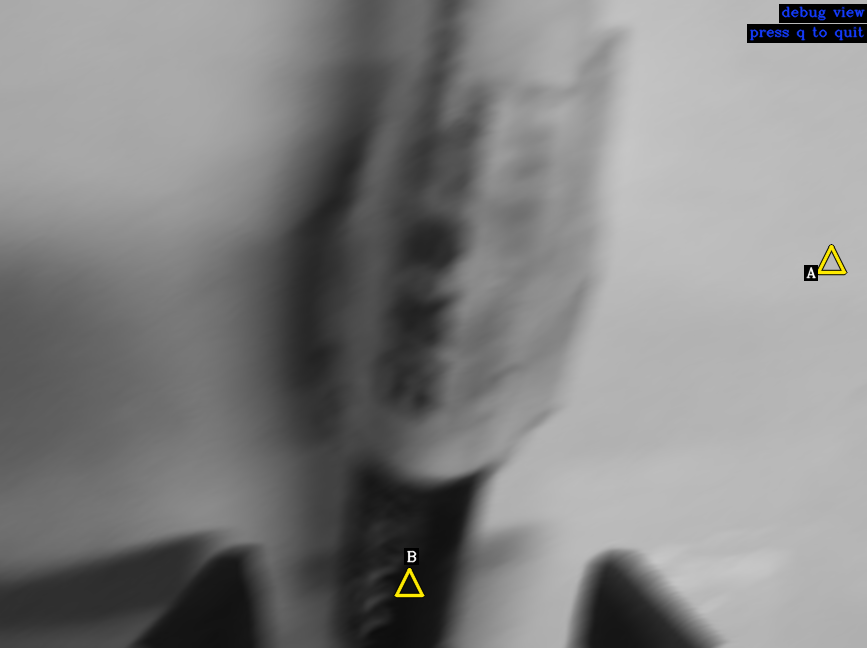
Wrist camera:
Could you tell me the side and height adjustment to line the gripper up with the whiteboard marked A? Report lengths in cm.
right by 4.9 / up by 3.8
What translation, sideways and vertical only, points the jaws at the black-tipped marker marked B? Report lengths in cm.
left by 0.2 / up by 0.7
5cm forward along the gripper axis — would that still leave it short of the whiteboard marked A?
No.
